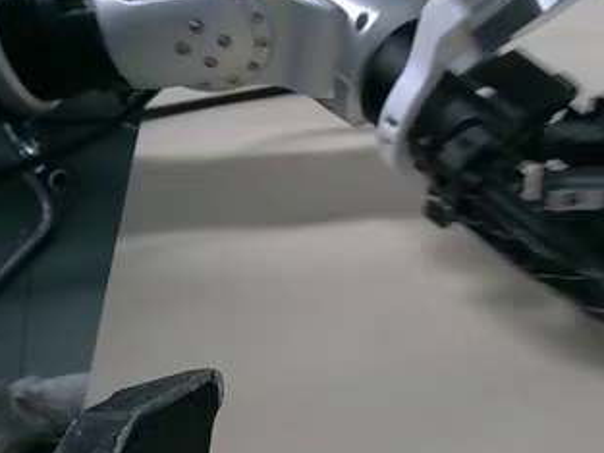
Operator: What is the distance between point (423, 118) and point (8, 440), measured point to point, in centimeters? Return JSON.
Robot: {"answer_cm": 104.2}
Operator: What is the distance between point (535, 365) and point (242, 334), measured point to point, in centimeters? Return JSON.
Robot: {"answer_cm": 11.3}
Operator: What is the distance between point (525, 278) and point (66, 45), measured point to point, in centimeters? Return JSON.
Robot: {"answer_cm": 20.4}
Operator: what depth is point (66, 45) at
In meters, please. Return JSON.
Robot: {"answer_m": 0.324}
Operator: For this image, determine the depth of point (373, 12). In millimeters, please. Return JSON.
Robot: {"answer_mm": 297}
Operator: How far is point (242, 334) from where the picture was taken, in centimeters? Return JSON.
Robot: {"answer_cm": 29.9}
